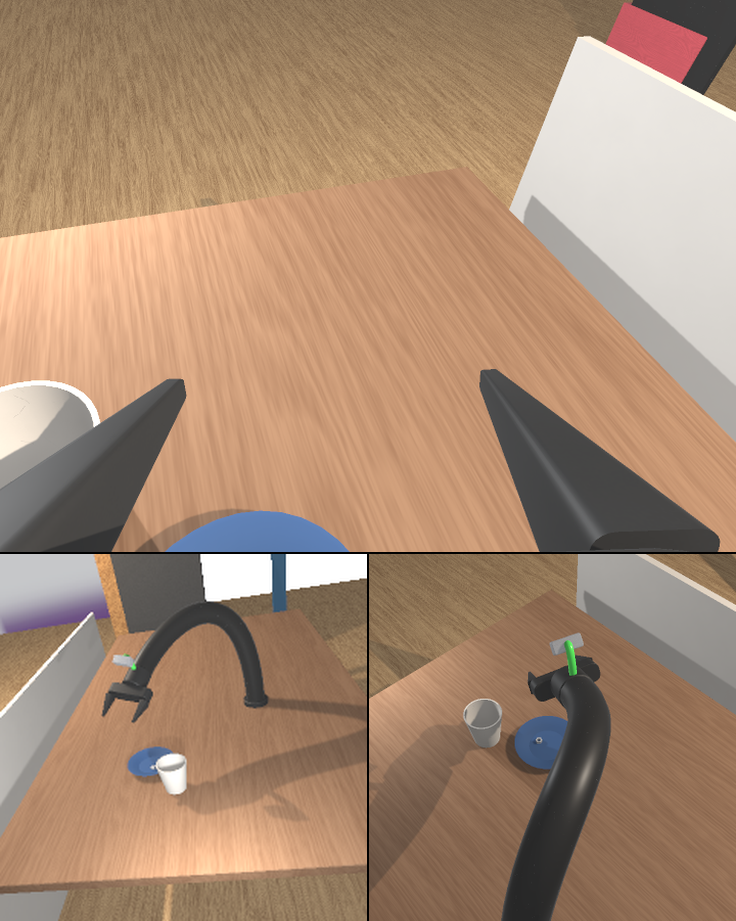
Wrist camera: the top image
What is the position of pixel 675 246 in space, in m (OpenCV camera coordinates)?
(0.339, -0.032, 0.506)

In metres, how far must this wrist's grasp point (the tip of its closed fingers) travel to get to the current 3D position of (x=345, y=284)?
0.31

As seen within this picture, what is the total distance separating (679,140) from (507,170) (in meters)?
1.46

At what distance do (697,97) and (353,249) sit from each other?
14.90 inches

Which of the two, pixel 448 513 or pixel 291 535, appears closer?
pixel 291 535

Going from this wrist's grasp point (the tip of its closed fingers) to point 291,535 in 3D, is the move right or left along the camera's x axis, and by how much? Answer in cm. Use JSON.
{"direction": "left", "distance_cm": 3.5}

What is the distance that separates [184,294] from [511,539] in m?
0.33

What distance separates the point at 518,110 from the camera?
2307 millimetres

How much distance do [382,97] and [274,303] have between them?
204.9 cm

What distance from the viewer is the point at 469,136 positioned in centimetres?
206.3

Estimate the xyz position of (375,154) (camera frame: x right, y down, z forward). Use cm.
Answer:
(3.1, -50.0, 187.5)

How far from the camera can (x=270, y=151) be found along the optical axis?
1.81 metres

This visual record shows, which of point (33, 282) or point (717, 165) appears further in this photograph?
point (717, 165)

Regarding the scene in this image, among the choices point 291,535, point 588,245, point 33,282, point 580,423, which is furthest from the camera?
point 588,245

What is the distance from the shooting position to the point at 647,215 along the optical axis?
20.85 inches

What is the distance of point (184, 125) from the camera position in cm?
187.9

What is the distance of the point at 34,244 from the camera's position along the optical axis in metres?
0.44

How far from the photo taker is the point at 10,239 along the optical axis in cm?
44.5

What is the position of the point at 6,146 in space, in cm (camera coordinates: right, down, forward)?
(-130.0, -46.5, 165.0)

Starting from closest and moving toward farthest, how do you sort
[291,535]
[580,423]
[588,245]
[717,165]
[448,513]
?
[291,535], [448,513], [580,423], [717,165], [588,245]

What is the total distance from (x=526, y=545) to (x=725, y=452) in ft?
0.63

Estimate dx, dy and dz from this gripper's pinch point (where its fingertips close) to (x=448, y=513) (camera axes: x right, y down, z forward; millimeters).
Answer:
(66, 126, 166)

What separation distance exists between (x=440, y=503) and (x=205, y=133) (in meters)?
1.84

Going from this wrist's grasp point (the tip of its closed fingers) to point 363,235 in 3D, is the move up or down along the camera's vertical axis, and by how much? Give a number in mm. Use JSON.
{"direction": "up", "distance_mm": 78}

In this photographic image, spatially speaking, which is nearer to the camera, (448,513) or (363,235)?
(448,513)

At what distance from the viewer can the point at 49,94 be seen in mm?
1944

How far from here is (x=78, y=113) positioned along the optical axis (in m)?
1.86
